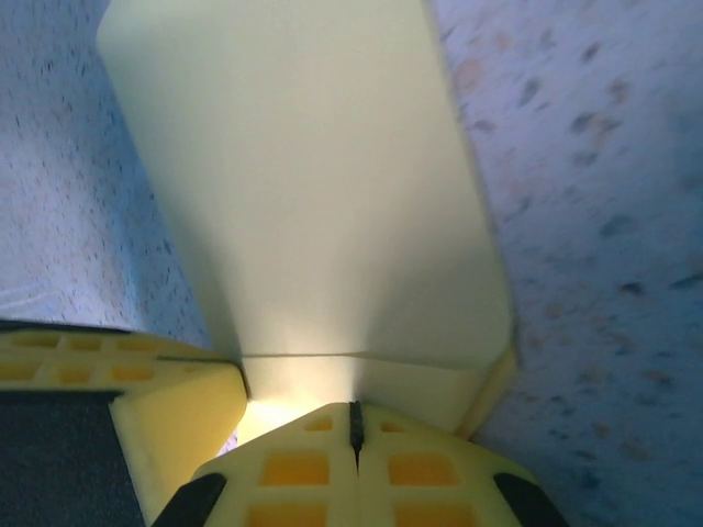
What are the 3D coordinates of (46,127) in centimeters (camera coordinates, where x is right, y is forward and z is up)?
(-12.8, 17.8, 5.9)

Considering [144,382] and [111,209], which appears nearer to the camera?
[144,382]

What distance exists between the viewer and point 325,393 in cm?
10.0

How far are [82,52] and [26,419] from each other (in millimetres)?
117

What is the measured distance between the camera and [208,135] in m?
0.105

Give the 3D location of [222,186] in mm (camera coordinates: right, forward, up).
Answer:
(-32, 106, 20)

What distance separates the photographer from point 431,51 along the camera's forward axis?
2.47 inches

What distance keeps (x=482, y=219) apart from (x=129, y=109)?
0.374ft

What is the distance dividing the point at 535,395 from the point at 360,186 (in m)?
0.045

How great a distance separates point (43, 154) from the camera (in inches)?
7.45

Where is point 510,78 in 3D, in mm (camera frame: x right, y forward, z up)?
(21, 57, 25)

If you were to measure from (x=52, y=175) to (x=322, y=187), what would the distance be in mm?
167

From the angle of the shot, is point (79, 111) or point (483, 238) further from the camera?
point (79, 111)

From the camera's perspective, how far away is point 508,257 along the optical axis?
63 millimetres

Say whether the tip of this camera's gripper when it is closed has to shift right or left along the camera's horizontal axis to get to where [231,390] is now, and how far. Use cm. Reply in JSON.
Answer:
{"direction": "left", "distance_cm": 3.5}

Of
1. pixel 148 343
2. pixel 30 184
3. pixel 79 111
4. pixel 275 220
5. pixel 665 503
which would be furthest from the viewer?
pixel 30 184

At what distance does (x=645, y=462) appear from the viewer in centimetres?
5.8

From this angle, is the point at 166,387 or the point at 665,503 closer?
the point at 665,503

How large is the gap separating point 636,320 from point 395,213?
0.127ft

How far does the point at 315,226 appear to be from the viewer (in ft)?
0.290

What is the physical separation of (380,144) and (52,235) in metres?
0.210

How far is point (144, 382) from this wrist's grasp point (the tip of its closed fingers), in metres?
0.050

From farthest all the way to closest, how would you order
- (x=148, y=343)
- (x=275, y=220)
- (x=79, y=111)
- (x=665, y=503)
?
(x=79, y=111)
(x=148, y=343)
(x=275, y=220)
(x=665, y=503)

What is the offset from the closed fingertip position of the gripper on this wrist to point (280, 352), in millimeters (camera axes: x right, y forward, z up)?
(-20, 15, 13)

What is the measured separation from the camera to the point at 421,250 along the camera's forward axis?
73mm

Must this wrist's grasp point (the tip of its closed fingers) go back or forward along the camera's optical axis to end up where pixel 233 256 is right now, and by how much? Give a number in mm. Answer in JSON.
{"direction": "forward", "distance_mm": 18}

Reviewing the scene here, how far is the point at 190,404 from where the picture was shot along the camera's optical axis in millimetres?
102
